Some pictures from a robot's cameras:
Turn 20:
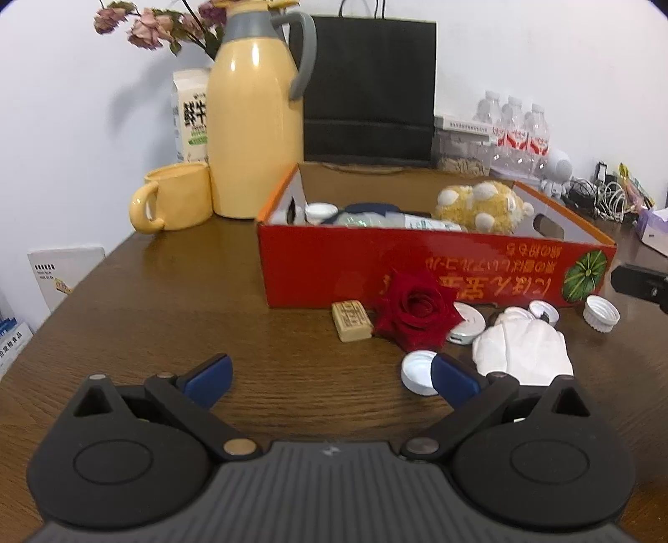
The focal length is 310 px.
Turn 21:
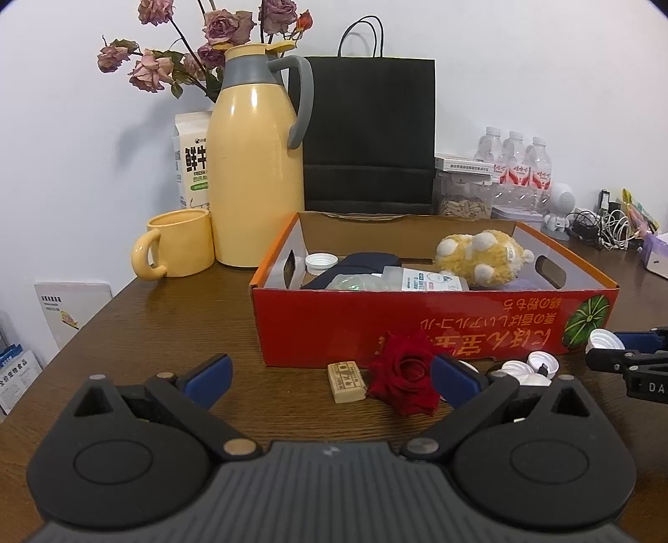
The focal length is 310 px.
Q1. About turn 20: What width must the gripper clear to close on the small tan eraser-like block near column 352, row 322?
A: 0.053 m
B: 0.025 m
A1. B

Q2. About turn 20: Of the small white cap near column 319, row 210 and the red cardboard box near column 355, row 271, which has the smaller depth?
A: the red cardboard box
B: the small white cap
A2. A

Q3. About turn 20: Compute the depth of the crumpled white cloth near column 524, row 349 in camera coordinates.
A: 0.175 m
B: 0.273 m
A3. A

